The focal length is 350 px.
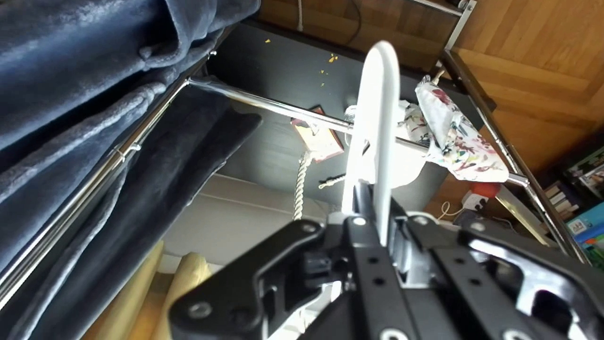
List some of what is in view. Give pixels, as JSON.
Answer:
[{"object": "hanger", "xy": [378, 89]}]

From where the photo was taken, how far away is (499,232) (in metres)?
0.120

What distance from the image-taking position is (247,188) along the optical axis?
174.6cm

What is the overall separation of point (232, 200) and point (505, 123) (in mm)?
1298

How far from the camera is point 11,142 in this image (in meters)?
0.267

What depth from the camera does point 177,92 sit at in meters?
0.538

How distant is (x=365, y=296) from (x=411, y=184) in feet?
3.919

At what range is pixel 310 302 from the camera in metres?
0.120

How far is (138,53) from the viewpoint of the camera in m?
0.387

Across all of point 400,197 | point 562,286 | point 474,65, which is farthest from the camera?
point 474,65

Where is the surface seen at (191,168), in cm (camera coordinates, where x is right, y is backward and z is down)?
(-24.0, -73.3, -0.7)

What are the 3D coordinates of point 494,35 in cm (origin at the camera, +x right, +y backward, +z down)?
(72.3, -131.8, -51.9)

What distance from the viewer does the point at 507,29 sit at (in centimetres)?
130.1

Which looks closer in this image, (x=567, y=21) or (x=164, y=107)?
(x=164, y=107)

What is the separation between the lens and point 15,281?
0.918ft

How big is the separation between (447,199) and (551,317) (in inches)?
73.07

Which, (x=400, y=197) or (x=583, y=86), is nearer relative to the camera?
(x=400, y=197)

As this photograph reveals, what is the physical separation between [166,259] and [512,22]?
1527 millimetres
